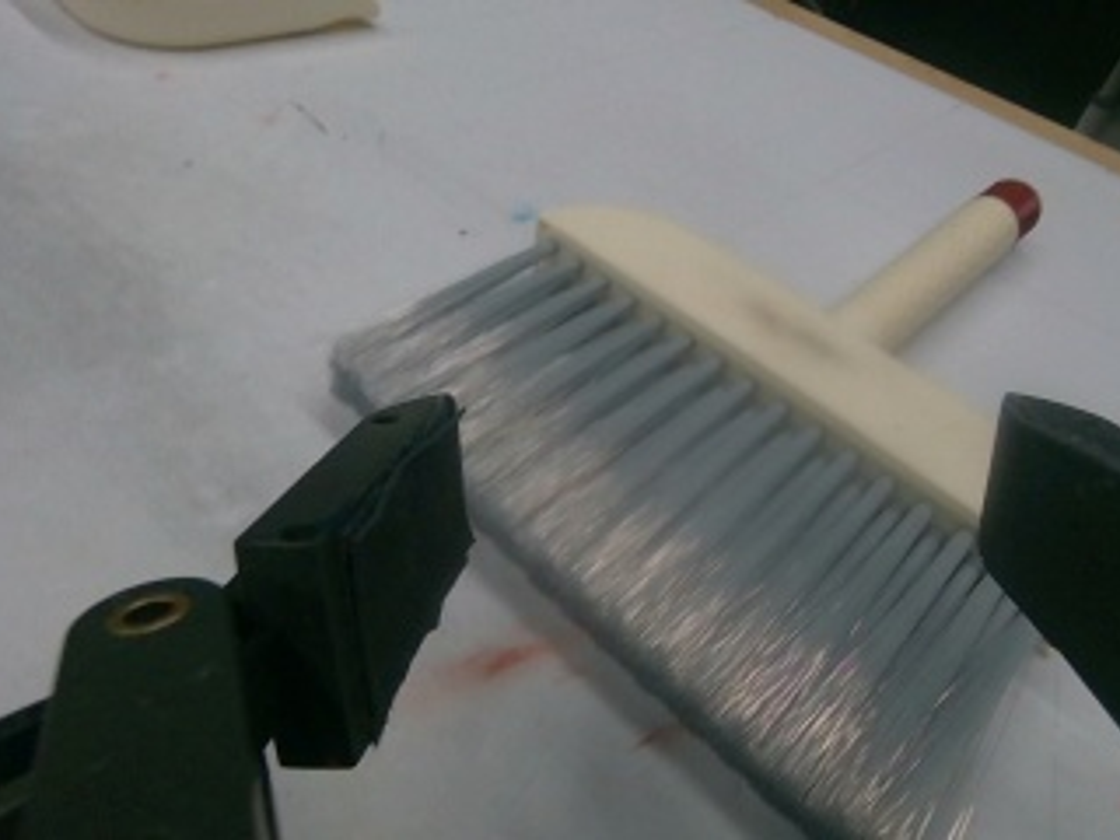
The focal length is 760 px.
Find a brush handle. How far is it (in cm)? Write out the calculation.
Pixel: (904, 295)
Edge pixels: (923, 240), (962, 289)
Apparent size = √((962 − 923)² + (289 − 240)²) = 63 px
True size ≈ 2.0 cm
Depth = focal length × true size ÷ apparent size = 760 × 2.0 ÷ 63 = 24.1 cm
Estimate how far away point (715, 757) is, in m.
0.14
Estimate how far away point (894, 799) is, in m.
0.12
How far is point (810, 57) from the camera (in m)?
0.40
